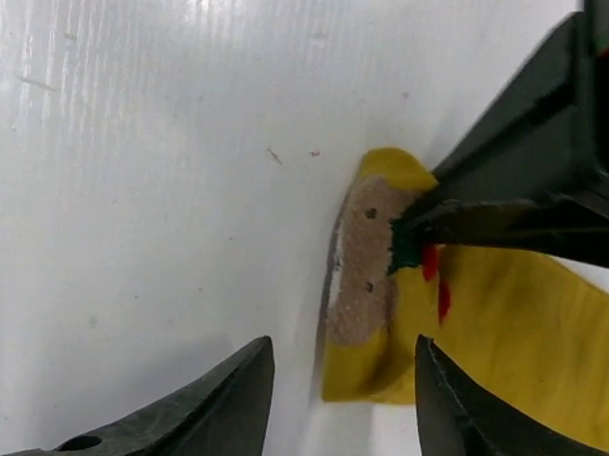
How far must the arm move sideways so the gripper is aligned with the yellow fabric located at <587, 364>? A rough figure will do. Right by 116 millimeters.
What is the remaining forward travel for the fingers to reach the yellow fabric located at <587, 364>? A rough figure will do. 51 millimeters.
